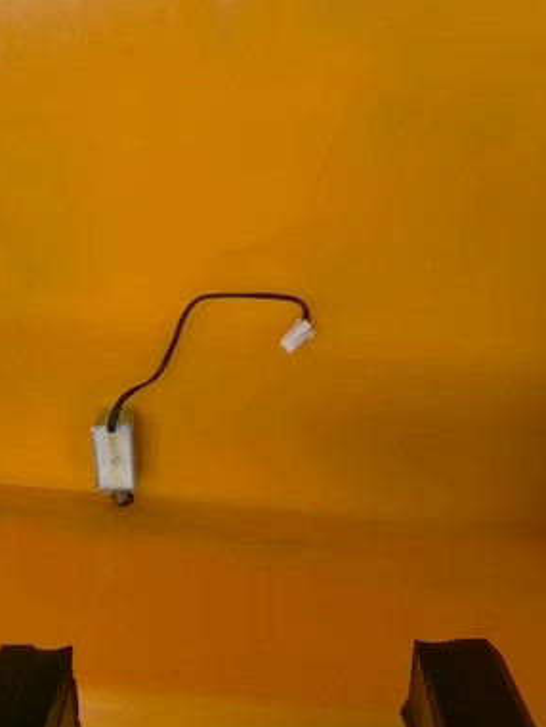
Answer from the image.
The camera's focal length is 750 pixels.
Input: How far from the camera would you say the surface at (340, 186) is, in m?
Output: 0.186 m.
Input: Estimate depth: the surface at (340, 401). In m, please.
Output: 0.211 m.
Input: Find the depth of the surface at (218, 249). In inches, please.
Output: 7.6 in.
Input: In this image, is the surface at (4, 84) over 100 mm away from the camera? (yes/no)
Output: Yes.
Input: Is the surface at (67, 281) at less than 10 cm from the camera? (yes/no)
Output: No.
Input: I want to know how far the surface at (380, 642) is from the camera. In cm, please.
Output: 19.1 cm.
